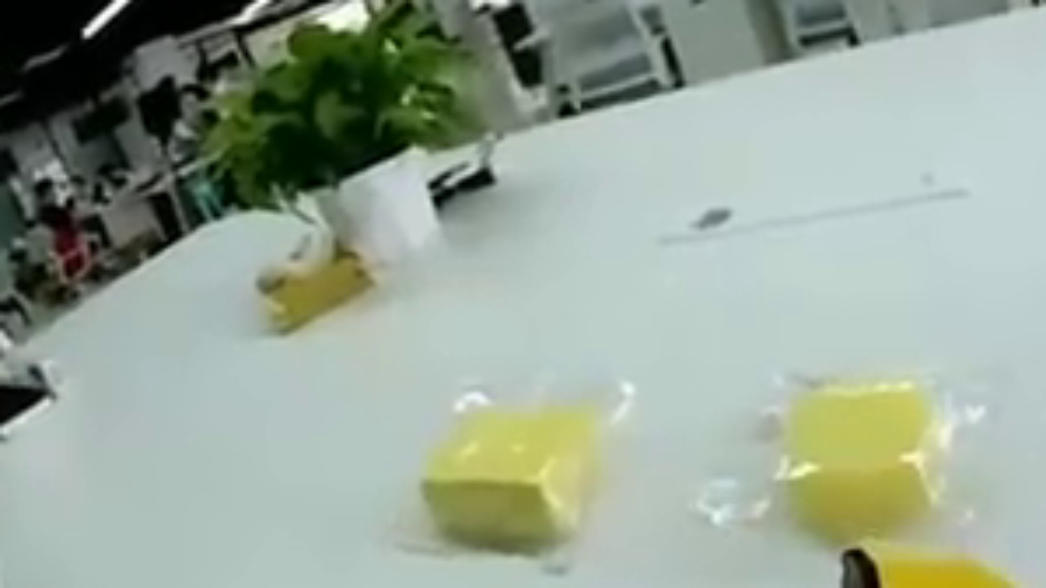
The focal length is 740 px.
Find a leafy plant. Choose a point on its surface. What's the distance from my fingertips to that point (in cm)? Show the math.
Where the fingertips would meet: pixel (479, 542), depth ≈ 12.8 cm
Leafy plant: pixel (355, 96), depth ≈ 89.8 cm
Forward = object depth - fingertip depth = 89.8 - 12.8 = 77.0 cm
Right of the fingertips ≈ -8.9 cm
Down from the fingertips ≈ -23.4 cm
Total distance = sqrt(forward^2 + right^2 + down^2) = sqrt(77.0^2 + (-8.9)^2 + (-23.4)^2) = 81.0 cm
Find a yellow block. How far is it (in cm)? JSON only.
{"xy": [509, 470], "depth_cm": 37.4}
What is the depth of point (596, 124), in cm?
123.6
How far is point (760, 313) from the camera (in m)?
0.474
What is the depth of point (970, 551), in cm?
22.3
